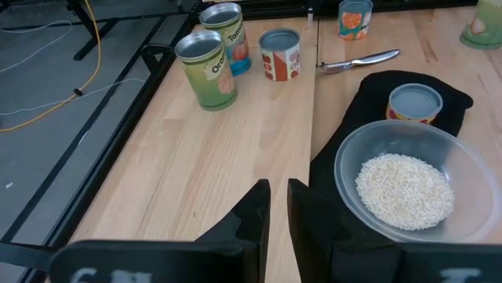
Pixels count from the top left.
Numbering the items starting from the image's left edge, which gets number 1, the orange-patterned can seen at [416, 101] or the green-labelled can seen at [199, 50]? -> the green-labelled can
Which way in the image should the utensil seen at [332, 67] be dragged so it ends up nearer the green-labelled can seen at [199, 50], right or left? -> left
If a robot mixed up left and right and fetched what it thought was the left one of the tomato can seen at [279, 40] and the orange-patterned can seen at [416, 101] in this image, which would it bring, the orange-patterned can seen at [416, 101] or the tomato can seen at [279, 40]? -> the orange-patterned can
